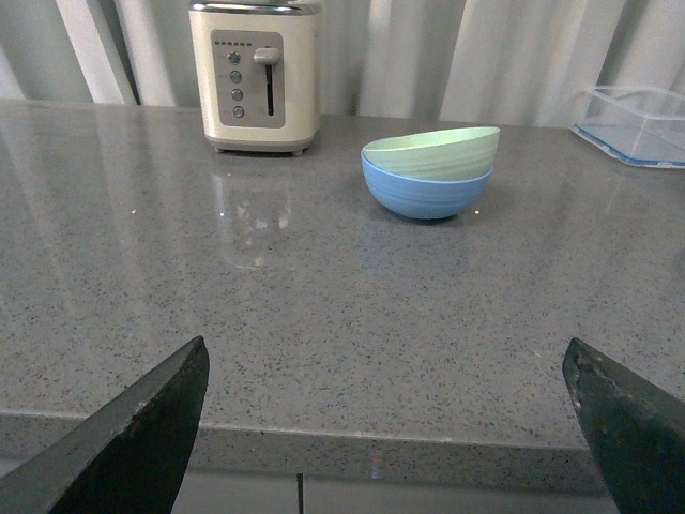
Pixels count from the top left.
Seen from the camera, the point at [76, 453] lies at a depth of 6.4 cm.
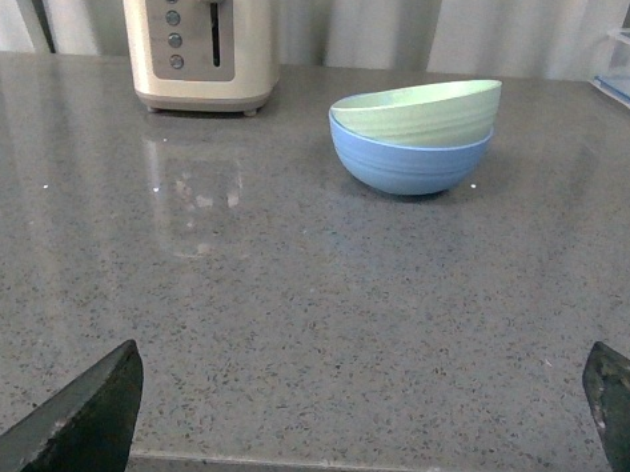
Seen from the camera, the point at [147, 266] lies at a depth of 34.2 cm.
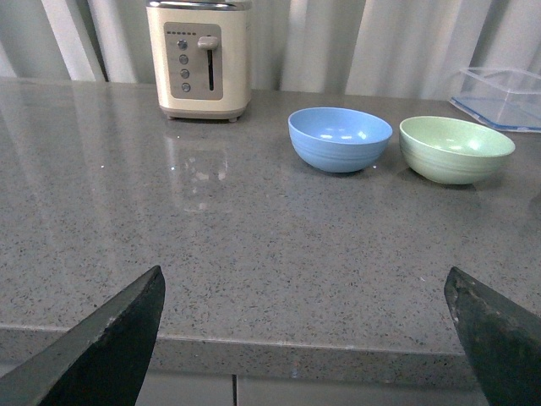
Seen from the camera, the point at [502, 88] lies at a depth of 59.9 cm.
